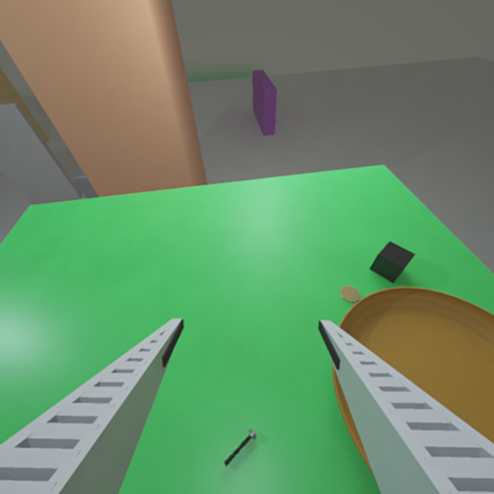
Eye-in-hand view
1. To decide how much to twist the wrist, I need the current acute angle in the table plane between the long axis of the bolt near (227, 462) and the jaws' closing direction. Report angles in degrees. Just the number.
41
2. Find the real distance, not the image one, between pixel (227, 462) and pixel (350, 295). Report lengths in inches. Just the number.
8
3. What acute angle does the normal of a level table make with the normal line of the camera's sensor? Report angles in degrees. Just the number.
41
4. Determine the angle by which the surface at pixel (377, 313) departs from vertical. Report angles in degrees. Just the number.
69
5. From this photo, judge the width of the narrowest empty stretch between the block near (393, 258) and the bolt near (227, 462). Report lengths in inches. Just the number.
9
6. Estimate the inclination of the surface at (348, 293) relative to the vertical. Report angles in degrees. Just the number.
90
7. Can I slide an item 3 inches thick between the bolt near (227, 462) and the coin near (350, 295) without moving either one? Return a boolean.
True
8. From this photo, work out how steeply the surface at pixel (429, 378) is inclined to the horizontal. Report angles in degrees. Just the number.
0
